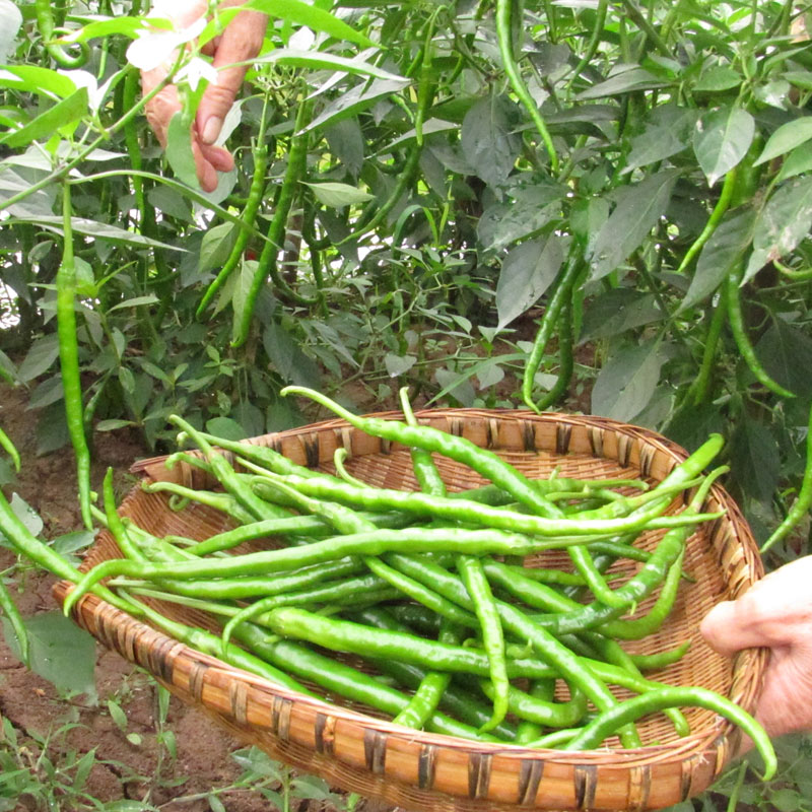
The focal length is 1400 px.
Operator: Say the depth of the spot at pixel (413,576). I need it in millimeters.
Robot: approximately 994 mm
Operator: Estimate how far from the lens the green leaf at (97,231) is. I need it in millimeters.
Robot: approximately 963 mm
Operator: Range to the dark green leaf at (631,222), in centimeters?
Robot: approximately 95.4 cm
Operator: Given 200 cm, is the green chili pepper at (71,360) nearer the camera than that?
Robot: yes
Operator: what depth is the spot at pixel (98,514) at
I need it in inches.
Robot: approximately 40.6 in
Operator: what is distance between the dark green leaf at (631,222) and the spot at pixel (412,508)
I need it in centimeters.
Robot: approximately 25.6 cm
